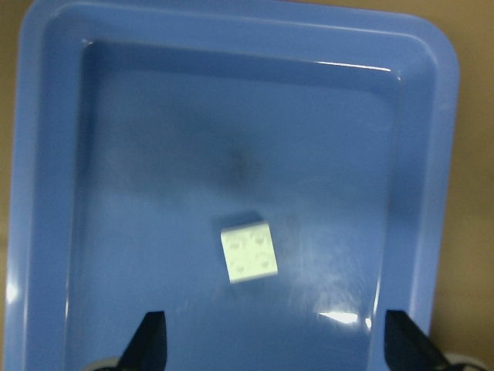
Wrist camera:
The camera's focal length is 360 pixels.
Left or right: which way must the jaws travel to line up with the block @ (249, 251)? left
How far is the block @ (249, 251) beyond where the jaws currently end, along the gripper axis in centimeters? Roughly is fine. ~7 centimetres
